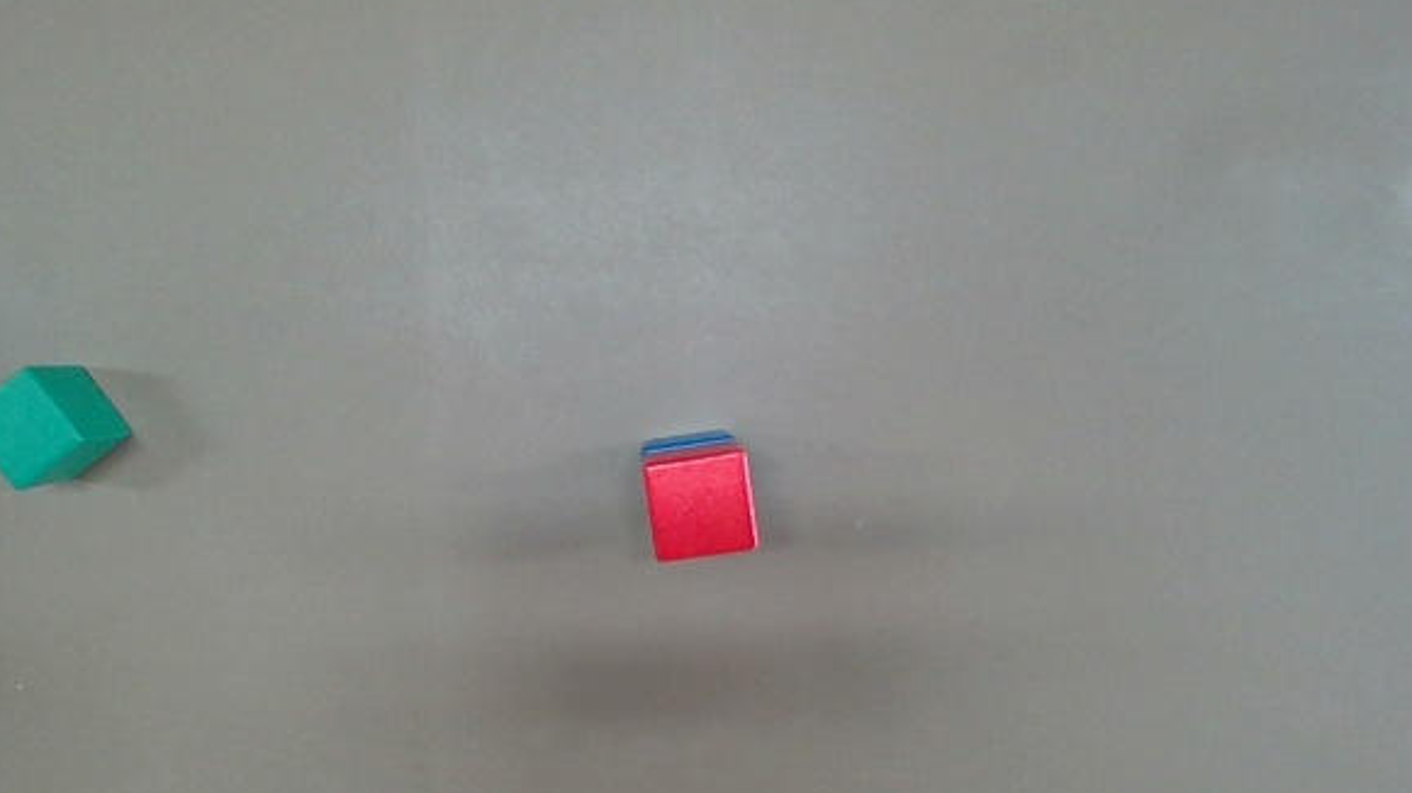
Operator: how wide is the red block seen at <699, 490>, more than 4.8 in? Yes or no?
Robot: no
